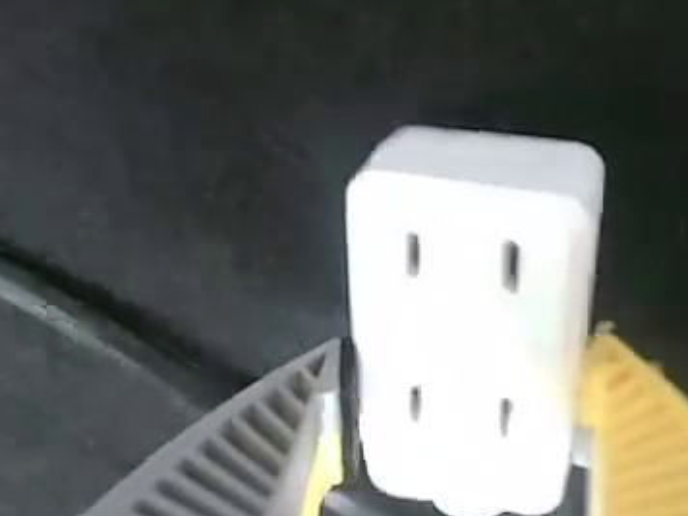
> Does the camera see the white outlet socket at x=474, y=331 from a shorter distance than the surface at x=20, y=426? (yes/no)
yes
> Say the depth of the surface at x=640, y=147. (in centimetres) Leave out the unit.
12.3
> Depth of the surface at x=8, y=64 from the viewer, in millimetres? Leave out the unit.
122
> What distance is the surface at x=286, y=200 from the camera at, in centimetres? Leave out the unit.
13.0
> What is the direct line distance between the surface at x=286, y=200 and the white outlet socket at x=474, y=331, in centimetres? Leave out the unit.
3.5
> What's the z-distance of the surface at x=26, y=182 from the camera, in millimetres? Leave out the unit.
130
